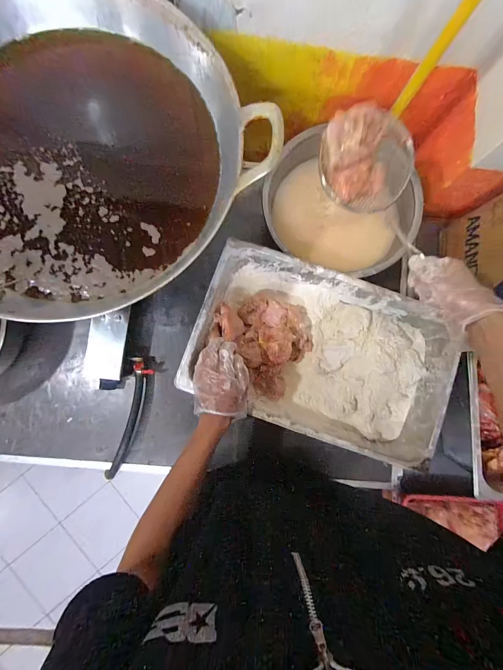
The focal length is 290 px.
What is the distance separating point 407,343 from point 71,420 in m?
0.812

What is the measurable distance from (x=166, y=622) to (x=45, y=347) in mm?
694

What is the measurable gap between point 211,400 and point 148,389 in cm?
24.8

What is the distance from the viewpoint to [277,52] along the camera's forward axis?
569 mm

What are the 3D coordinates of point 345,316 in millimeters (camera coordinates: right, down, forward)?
(226, -44, 690)

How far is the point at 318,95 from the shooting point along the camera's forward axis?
647 millimetres

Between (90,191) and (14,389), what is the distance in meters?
0.523

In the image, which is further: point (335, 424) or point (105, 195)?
point (335, 424)

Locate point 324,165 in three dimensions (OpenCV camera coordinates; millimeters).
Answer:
(118, -276, 463)

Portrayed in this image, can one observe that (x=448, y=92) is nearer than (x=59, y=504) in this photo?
Yes

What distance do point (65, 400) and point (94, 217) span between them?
44.9 centimetres

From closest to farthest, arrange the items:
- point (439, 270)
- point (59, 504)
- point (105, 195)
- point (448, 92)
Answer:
point (439, 270) < point (105, 195) < point (448, 92) < point (59, 504)

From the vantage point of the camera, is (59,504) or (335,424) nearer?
(335,424)

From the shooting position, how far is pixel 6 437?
664 mm

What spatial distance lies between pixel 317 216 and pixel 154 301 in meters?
0.446

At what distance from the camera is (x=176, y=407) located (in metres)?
0.685

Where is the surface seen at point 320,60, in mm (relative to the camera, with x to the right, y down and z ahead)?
(141, -564, 585)

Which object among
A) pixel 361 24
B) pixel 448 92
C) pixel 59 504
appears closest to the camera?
pixel 361 24

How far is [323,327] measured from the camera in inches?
27.44

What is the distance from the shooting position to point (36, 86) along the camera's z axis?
1.890 feet

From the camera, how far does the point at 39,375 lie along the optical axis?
2.374 feet

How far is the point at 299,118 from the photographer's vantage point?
694mm

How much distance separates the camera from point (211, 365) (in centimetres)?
51.9
